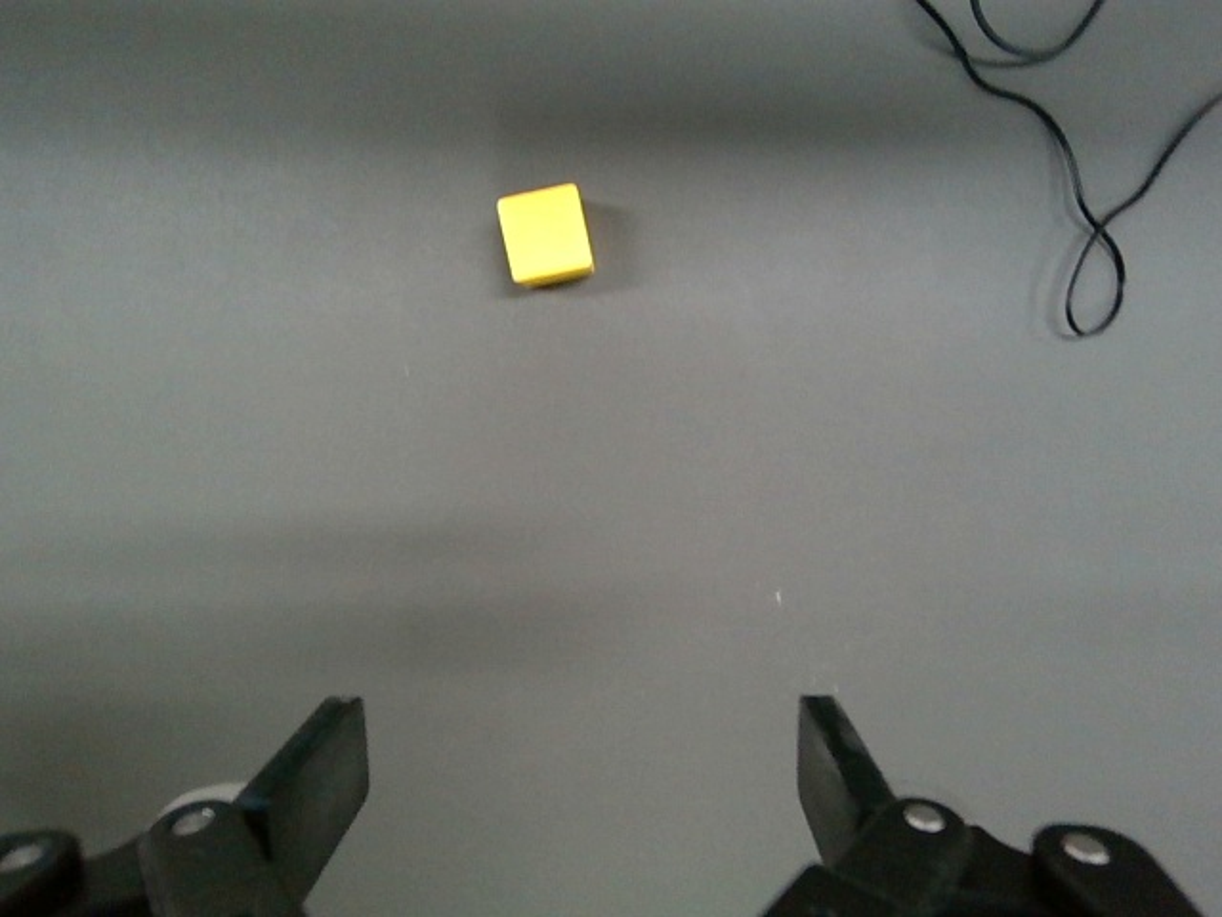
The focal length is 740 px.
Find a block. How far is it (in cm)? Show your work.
Pixel: (545, 235)
Edge pixels: (502, 246), (588, 228)
Span in the image = √((588 − 502)² + (246 − 228)²) = 88 px
Real span ≈ 5.4 cm
Depth = focal length × real span ÷ span in the image = 740 × 5.4 ÷ 88 = 45.4 cm
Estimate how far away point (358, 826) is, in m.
0.567
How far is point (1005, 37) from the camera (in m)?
0.479
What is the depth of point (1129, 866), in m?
0.092
